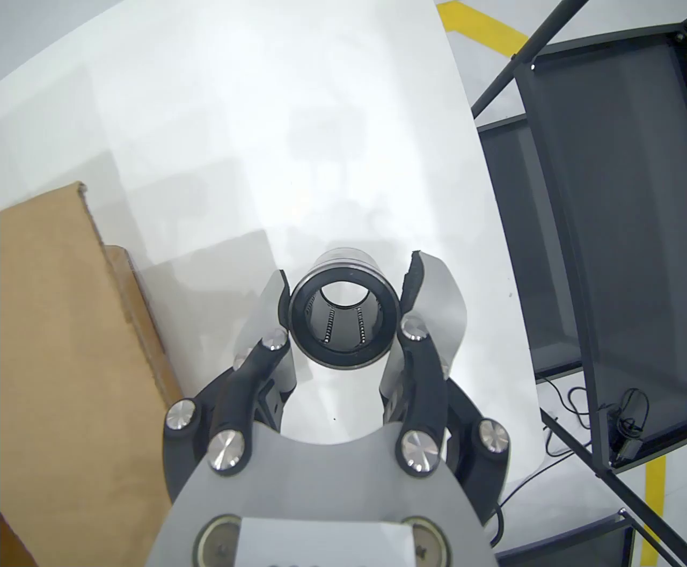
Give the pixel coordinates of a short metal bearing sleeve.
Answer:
[344,259]

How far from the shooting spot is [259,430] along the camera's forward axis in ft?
0.212

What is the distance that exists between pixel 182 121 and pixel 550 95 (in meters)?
0.567

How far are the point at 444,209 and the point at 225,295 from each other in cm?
21.8

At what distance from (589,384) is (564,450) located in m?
0.696

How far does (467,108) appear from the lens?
21.4cm

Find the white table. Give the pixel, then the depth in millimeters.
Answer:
(322, 134), 223 millimeters

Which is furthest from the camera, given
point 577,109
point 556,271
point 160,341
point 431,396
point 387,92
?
point 556,271

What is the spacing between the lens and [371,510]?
0.164 feet

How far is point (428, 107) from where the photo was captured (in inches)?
8.49

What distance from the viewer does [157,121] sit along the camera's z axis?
22.7 cm

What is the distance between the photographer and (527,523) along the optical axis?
882mm

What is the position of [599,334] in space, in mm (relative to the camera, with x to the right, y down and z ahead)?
(484, 110, 423)

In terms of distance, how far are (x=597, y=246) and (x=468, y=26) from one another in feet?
2.852

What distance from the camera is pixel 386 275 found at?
237mm

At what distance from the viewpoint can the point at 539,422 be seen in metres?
0.250

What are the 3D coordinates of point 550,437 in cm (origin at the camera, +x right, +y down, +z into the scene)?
(78.8, 58.9, 84.7)

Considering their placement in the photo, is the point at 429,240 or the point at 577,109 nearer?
the point at 429,240

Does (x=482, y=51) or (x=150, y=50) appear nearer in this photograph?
(x=150, y=50)
